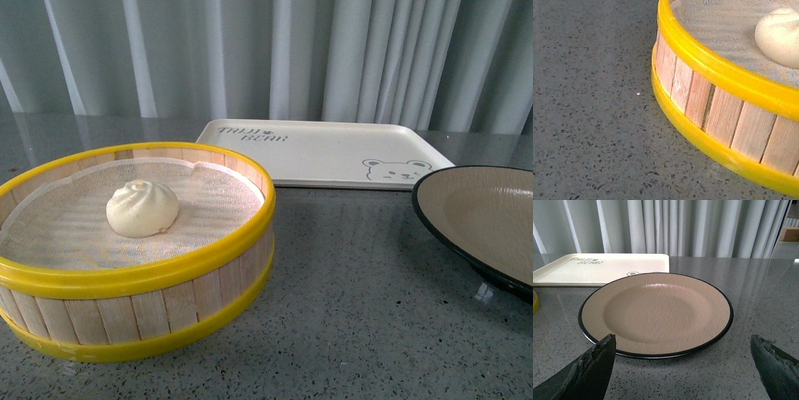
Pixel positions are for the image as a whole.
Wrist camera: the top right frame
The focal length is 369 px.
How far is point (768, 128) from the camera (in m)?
0.198
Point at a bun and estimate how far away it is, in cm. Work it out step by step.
Pixel: (795, 37)
Edge pixels: (797, 5), (797, 68)
Apparent span = 68 - 5 = 63 px
True span ≈ 4.8 cm
Depth = focal length · true span / apparent span = 369 · 4.8 / 63 = 28.1 cm
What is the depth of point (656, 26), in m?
0.378
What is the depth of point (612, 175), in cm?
21.7
